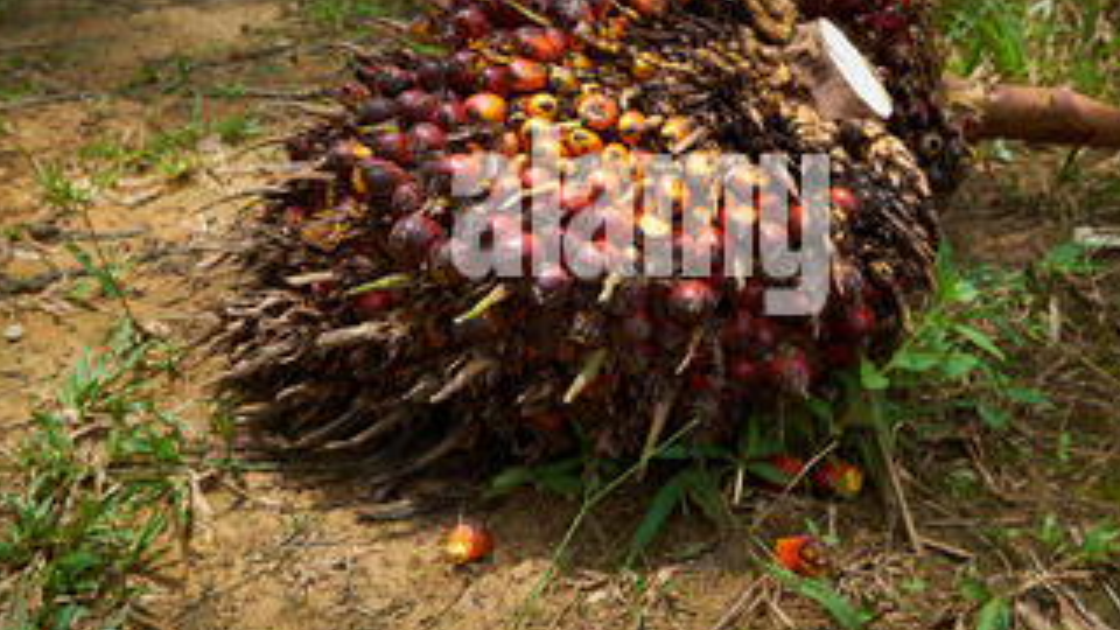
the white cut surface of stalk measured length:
7 cm
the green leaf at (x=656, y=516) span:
7 cm
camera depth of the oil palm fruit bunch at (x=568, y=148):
57 cm
